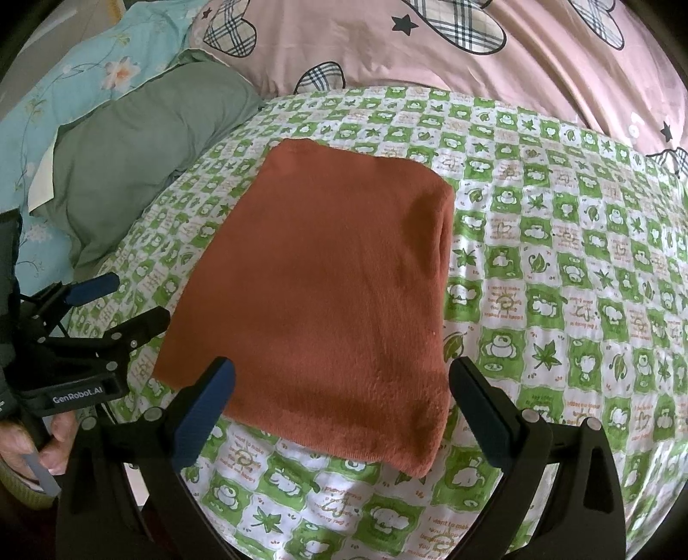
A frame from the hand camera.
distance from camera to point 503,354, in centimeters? The camera is 17 cm from point 503,354.
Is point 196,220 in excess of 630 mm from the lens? No.
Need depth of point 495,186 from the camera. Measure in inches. The camera is 11 in from point 495,186.
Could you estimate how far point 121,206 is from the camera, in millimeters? 367 mm, roughly.
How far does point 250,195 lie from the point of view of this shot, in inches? Point 250,195 sits about 11 in away.
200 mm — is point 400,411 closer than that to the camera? Yes.
